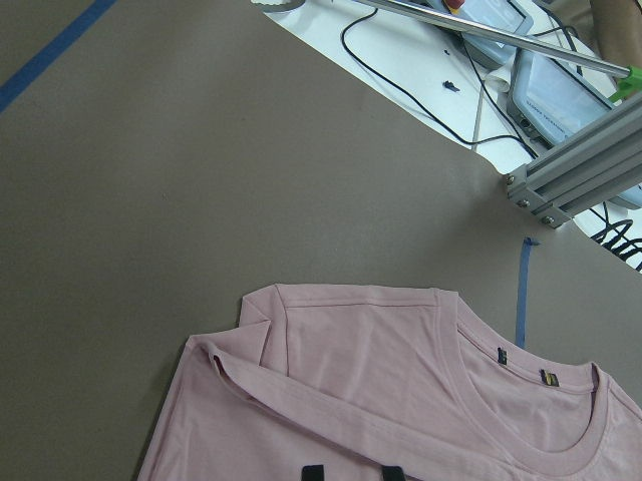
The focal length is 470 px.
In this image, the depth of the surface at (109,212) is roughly twenty-seven centimetres.
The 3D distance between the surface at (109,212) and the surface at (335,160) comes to seventeen centimetres.
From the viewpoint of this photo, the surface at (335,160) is thirty-seven centimetres away.
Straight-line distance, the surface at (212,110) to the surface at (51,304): seventeen centimetres.
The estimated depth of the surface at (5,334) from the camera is twenty-two centimetres.
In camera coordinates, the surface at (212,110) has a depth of thirty-three centimetres.
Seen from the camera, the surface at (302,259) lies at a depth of thirty-two centimetres.
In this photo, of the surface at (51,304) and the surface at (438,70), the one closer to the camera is the surface at (51,304).
